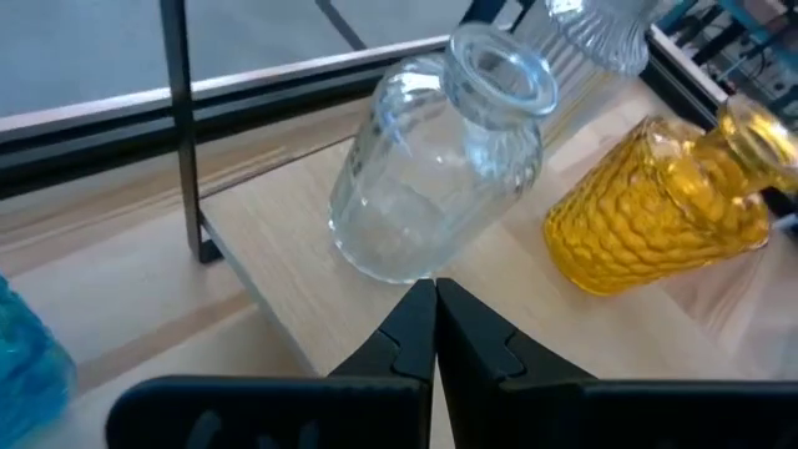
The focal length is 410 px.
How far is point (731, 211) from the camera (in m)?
0.158
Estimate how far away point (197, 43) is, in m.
1.377
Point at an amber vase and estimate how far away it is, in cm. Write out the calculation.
Pixel: (655, 213)
Opposite edges: (648, 118), (695, 266)
Size in the image = √((695 − 648)² + (266 − 118)²) = 155 px
Physical size ≈ 6.8 cm
Distance from the camera = focal length × physical size / size in the image = 410 × 6.8 / 155 = 18.0 cm
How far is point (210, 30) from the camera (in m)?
1.427
